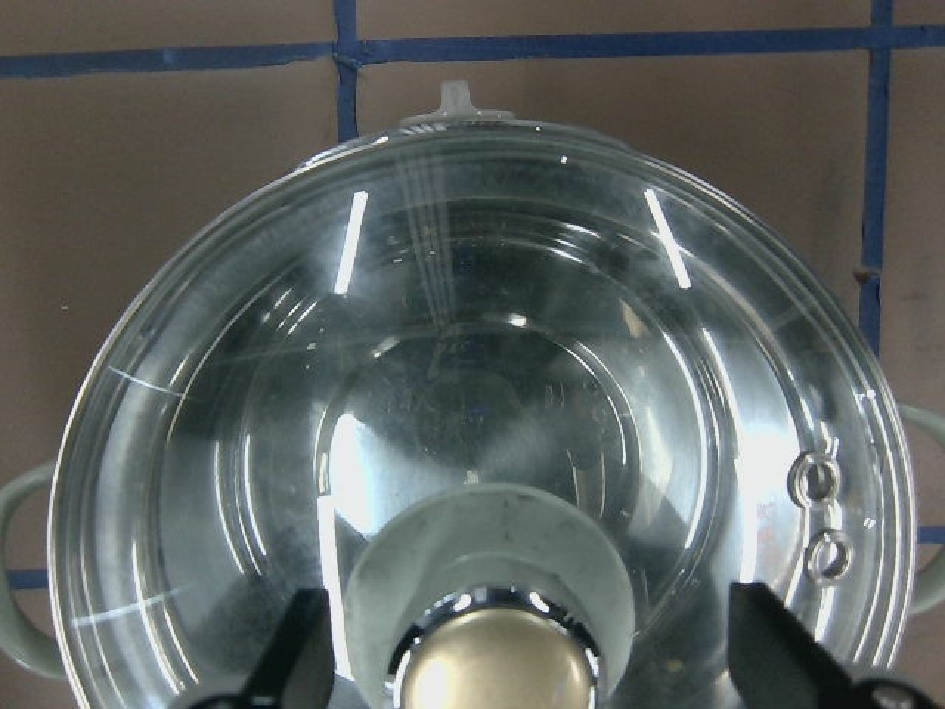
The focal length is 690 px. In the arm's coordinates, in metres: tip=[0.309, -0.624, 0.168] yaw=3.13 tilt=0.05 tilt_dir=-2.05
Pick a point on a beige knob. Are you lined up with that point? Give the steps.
Beige knob: at (496, 658)
Where the gripper would land: (526, 601)
Gap right in the picture ~ -0.008 m
Gap up in the picture ~ 0.000 m
Picture right, in the arm's axes = (cos(yaw), sin(yaw)) = (cos(3.13), sin(3.13)) = (-1.000, 0.012)
Picture up, in the arm's axes = (-sin(yaw), cos(yaw)) = (-0.012, -1.000)
Move = gap right * picture right + gap up * picture up = -0.008 * (-1.000, 0.012) + 0.000 * (-0.012, -1.000) = (0.008, 0.000) m
Target = tip + move = (0.309, -0.624) + (0.008, 0.000) = (0.317, -0.624) m
Distance to move = sqrt(0.008**2 + 0.000**2) = 0.008 m
Lined up (within 0.02 m)? 0.008 < 0.02, so yes
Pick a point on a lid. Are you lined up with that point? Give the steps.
Lid: at (703, 412)
Where the gripper would land: (526, 601)
Gap right in the picture ~ 0.068 m
Gap up in the picture ~ 0.032 m
Picture right, in the arm's axes = (cos(yaw), sin(yaw)) = (cos(3.13), sin(3.13)) = (-1.000, 0.012)
Picture up, in the arm's axes = (-sin(yaw), cos(yaw)) = (-0.012, -1.000)
Move = gap right * picture right + gap up * picture up = 0.068 * (-1.000, 0.012) + 0.032 * (-0.012, -1.000) = (-0.068, -0.031) m
Target = tip + move = (0.309, -0.624) + (-0.068, -0.031) = (0.241, -0.655) m
Distance to move = sqrt((-0.068)**2 + (-0.031)**2) = 0.075 m
Lined up (within 0.02 m)? 0.075 >= 0.02, so no
